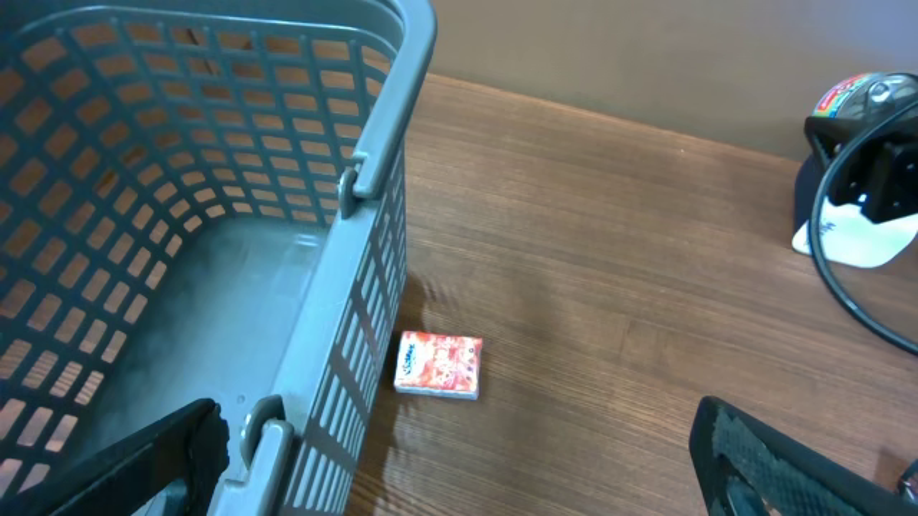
In this image, is the small orange-and-white packet less than 20 centimetres from the tips of the fingers?
A: Yes
B: No
=> B
